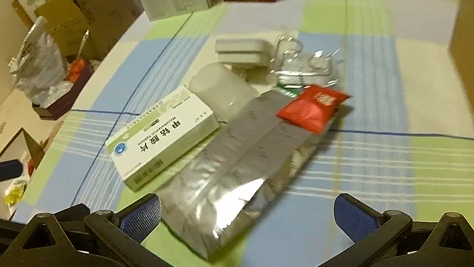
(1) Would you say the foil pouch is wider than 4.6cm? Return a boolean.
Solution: True
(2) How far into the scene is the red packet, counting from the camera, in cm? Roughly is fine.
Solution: 25
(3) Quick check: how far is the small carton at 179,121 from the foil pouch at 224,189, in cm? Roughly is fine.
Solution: 11
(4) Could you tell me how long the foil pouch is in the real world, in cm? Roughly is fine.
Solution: 14
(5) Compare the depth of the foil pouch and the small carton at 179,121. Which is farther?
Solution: small carton
